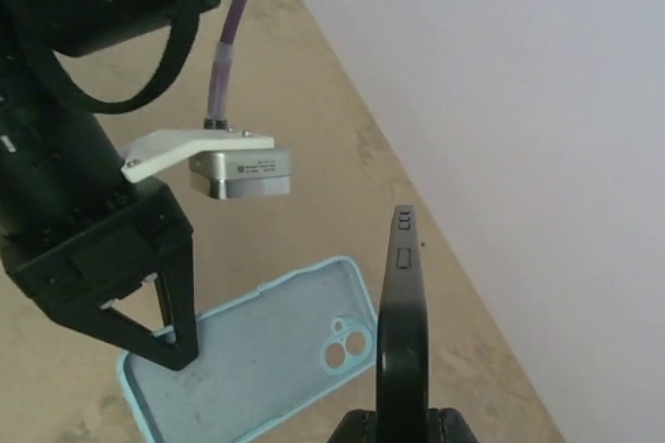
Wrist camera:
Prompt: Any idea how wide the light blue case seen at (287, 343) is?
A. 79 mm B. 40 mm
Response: A.

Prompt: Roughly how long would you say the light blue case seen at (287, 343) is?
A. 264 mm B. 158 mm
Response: B.

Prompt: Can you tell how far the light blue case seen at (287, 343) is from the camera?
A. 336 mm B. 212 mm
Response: A.

